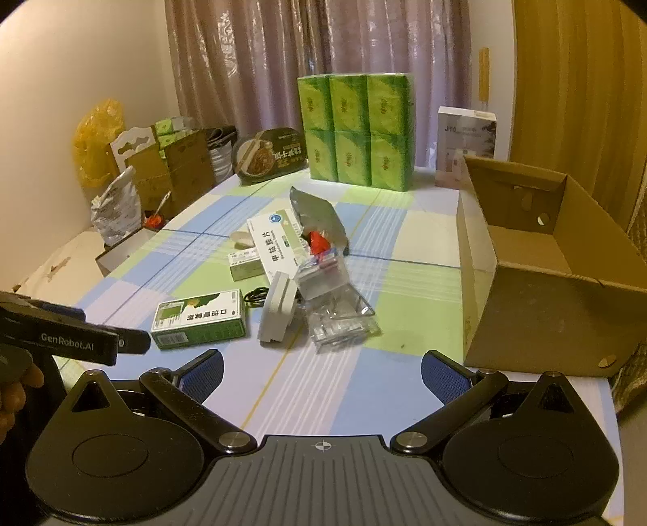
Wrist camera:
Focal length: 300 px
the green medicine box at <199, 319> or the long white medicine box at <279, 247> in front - The green medicine box.
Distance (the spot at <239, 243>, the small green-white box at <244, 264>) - 9.6 centimeters.
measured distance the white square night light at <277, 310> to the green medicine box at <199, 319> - 10.2 centimeters.
